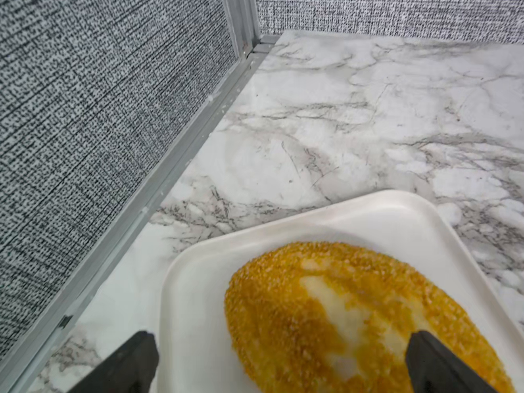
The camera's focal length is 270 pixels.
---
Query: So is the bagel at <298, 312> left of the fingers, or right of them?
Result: Right
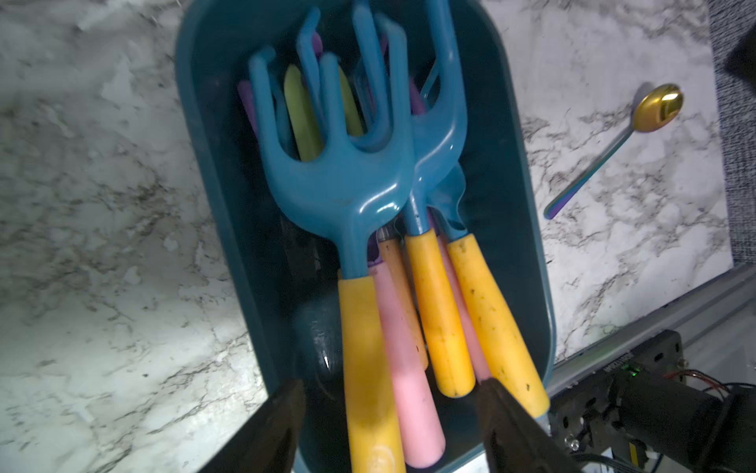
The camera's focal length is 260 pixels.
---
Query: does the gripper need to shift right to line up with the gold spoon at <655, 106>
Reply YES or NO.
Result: YES
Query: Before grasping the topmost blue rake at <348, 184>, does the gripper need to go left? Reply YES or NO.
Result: YES
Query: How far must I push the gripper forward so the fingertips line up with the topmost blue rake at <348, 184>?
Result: 5.4 cm
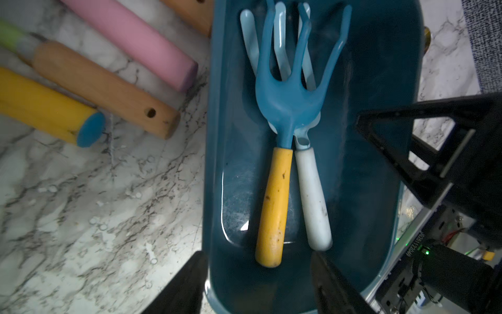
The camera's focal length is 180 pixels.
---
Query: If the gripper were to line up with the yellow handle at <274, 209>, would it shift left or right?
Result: Right
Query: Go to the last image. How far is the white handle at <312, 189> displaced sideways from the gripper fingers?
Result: 5.1 cm to the right
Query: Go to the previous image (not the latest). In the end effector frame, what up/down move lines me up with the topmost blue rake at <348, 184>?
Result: 5.5 cm up
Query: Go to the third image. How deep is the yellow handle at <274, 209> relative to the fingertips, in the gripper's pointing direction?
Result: 5.3 cm
